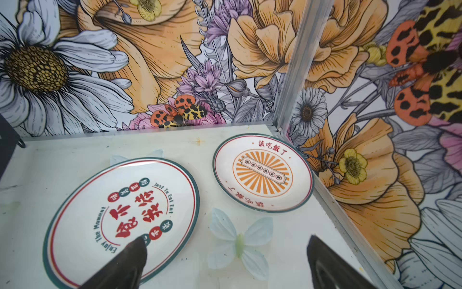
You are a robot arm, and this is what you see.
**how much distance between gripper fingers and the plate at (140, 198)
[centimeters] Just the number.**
23.2

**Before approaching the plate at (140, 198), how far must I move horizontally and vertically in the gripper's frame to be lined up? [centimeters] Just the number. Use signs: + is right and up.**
-14.3, -10.0

